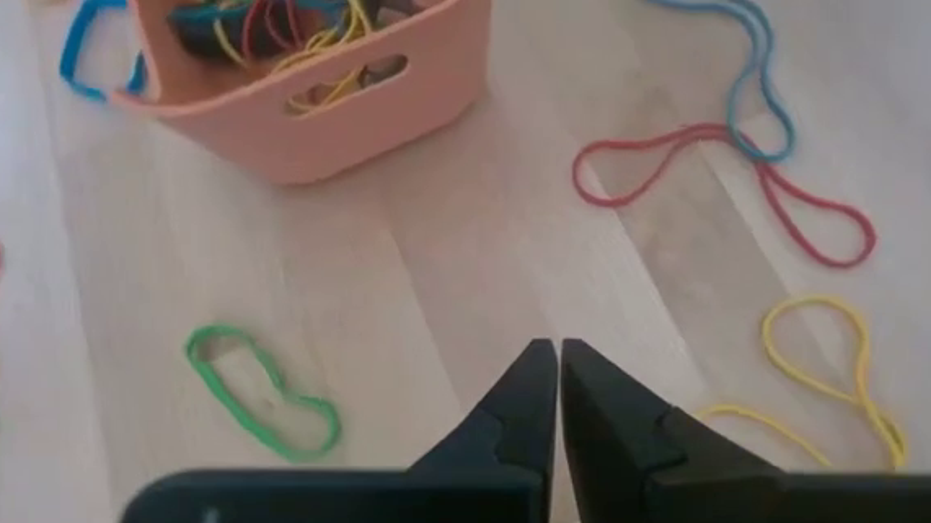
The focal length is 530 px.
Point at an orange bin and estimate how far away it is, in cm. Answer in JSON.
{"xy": [219, 105], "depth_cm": 16.6}
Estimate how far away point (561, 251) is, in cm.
22.7
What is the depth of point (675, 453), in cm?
6.4
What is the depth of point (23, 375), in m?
0.225
